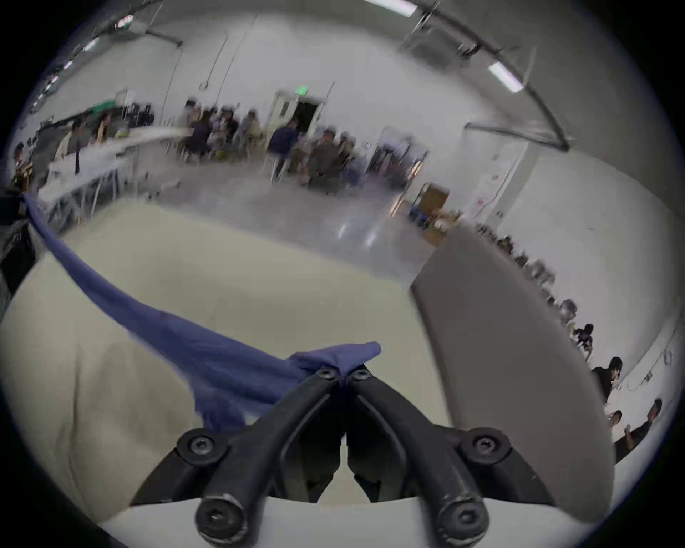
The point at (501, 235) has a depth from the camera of 5614 mm.
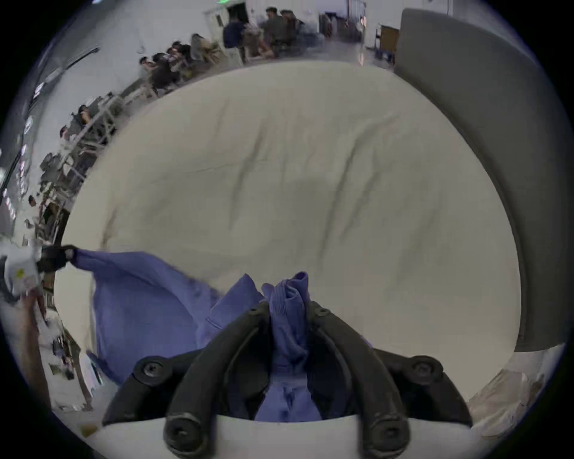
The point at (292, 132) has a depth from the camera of 345 mm.
